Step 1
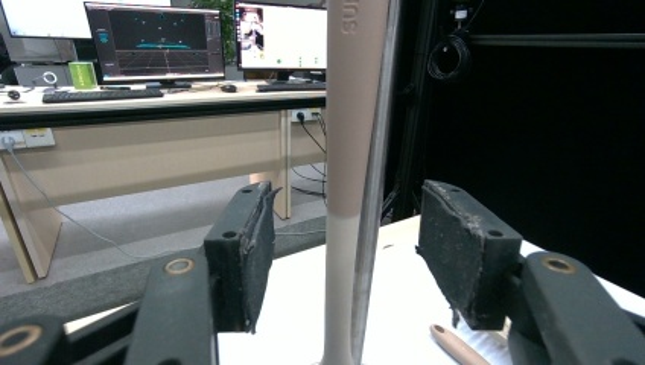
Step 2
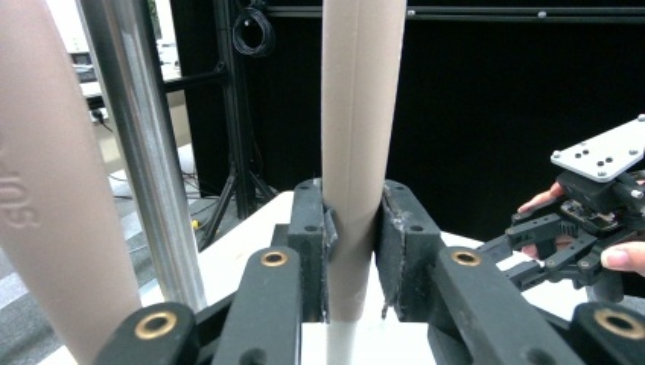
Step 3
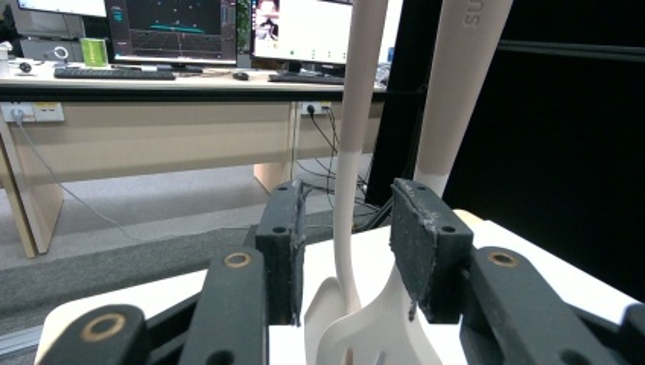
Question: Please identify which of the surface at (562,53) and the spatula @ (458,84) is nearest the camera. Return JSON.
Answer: {"result": "spatula @ (458,84)"}

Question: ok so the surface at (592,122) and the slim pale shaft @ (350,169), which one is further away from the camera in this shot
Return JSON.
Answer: {"result": "surface at (592,122)"}

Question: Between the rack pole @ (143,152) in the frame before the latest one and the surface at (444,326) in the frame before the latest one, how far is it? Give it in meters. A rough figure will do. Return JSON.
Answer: {"result_m": 0.1}

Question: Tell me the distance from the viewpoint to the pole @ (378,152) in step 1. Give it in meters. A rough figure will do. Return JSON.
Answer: {"result_m": 0.2}

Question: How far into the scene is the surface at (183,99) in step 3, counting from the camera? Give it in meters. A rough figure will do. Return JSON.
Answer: {"result_m": 1.0}

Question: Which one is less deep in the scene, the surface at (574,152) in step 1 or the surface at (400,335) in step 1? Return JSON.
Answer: {"result": "surface at (400,335) in step 1"}

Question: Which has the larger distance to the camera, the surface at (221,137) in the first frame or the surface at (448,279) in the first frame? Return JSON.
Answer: {"result": "surface at (221,137) in the first frame"}

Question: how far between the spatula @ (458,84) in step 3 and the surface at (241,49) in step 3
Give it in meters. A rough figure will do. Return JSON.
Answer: {"result_m": 2.1}

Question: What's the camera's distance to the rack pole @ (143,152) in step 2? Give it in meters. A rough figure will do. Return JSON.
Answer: {"result_m": 0.1}

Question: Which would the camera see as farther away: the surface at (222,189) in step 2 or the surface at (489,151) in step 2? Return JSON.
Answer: {"result": "surface at (222,189) in step 2"}

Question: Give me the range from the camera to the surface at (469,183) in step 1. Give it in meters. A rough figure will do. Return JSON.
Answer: {"result_m": 1.5}

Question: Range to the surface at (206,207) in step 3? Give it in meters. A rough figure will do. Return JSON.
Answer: {"result_m": 2.0}

